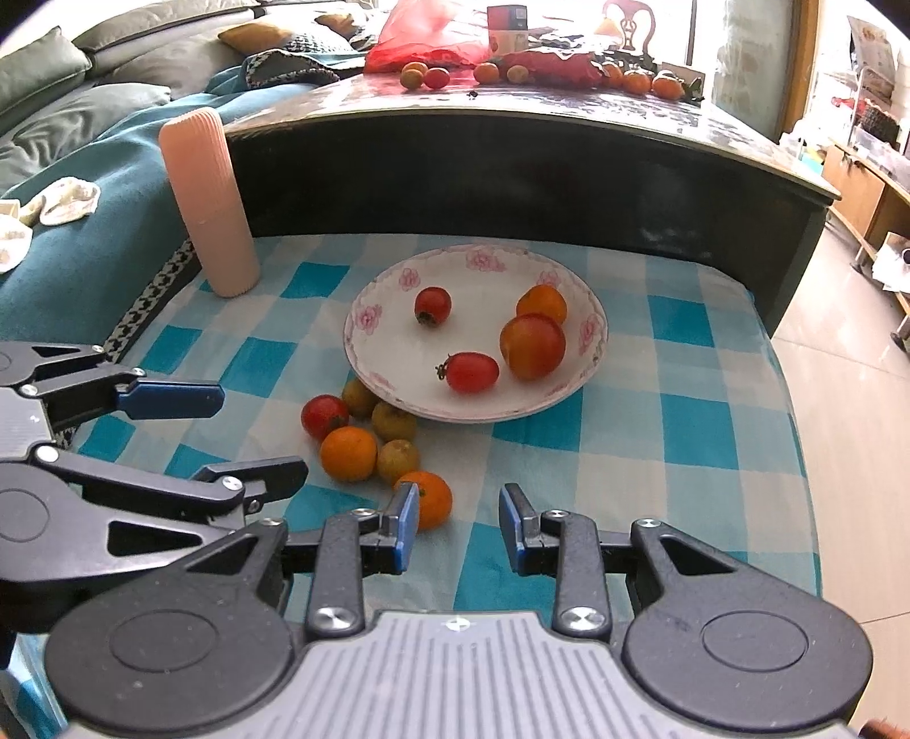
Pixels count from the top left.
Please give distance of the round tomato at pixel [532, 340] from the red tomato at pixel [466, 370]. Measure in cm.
Approx. 4.5 cm
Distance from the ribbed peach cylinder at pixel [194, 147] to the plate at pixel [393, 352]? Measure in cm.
Approx. 24.5 cm
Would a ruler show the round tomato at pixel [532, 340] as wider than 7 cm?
No
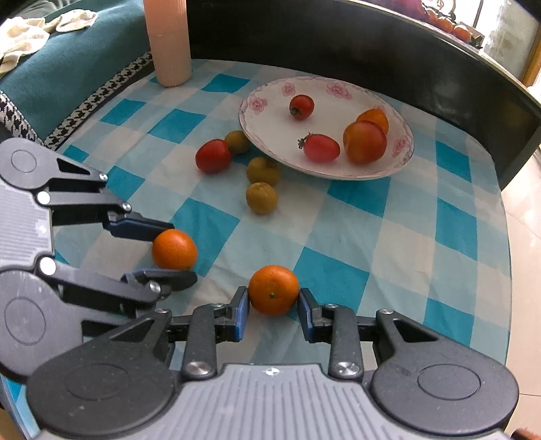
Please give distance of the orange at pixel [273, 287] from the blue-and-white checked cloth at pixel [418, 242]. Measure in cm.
Approx. 14.5 cm
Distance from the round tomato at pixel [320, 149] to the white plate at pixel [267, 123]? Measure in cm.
Approx. 7.5 cm
